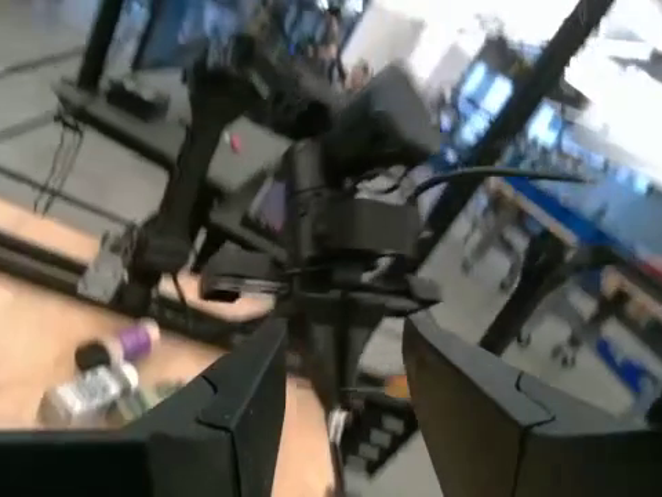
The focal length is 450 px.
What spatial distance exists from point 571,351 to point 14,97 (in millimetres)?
4780

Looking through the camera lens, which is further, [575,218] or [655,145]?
[655,145]

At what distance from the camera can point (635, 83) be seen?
440.6 cm

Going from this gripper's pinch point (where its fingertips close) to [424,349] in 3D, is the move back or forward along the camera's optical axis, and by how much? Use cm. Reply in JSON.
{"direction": "back", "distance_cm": 2.0}

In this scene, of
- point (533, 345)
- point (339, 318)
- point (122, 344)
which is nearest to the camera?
point (339, 318)

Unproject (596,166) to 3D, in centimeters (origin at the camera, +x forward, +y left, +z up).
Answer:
(465.3, -265.5, 82.3)

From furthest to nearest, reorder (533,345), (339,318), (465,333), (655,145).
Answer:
(655,145), (533,345), (465,333), (339,318)

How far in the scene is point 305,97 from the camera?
374 millimetres

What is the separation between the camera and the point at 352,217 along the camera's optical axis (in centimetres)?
30.3

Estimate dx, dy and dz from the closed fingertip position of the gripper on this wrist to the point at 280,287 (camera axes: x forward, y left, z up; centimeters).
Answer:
(20.5, 3.8, -0.8)

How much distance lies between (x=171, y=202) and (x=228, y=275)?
16.35 inches

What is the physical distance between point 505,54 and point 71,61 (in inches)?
169.23

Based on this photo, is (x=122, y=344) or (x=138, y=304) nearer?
(x=122, y=344)

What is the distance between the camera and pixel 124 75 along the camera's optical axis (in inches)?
39.16

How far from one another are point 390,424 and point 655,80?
4903mm

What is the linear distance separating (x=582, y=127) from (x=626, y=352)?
233.8 centimetres

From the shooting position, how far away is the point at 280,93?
39.6 centimetres

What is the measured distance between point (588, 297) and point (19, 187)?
13.459ft

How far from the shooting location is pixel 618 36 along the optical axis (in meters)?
3.905

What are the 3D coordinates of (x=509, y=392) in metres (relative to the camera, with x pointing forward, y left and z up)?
(0.068, -0.026, -0.021)

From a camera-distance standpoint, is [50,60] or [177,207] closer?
[177,207]

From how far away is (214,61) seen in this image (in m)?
0.552

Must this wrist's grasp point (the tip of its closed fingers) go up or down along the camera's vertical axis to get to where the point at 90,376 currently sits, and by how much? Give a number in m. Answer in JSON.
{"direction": "down", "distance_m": 0.132}

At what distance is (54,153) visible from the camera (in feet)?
8.328

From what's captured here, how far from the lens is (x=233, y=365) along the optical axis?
7.7cm

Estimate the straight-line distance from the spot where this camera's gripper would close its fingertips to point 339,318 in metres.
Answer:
0.198

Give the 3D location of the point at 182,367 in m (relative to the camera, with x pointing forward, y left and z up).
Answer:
(0.657, 0.224, -0.180)
